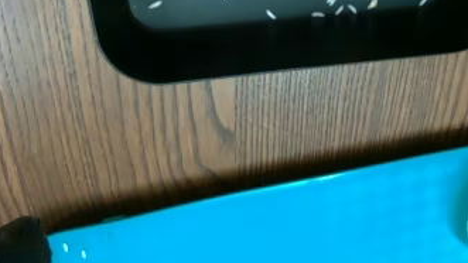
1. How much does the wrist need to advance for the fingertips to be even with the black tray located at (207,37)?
0.144 m
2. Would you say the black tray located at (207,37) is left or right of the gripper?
left
